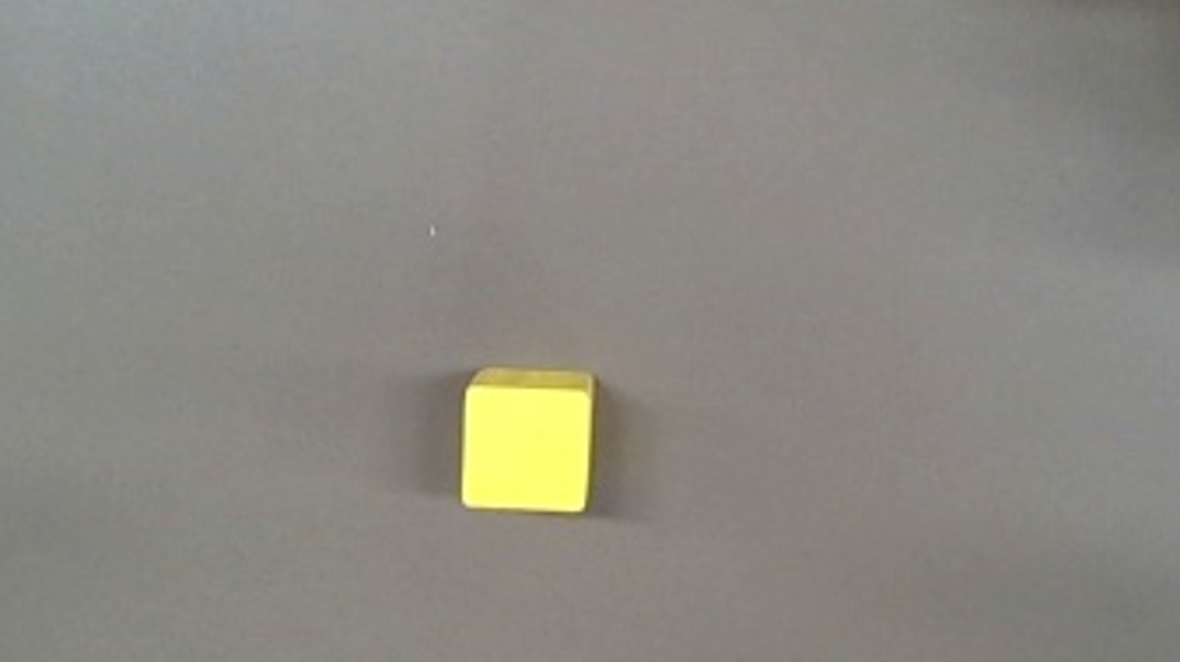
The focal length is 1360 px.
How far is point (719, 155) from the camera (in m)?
0.572
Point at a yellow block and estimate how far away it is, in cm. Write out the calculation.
Position in the image: (526, 422)
Endpoints: (524, 511), (530, 374)
Apparent size = sqrt((530 - 524)^2 + (511 - 374)^2) = 137 px
Real size: about 5.4 cm
Depth = focal length * real size / apparent size = 1360 * 5.4 / 137 = 53.6 cm
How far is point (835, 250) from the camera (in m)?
0.577
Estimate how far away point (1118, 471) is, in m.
0.587
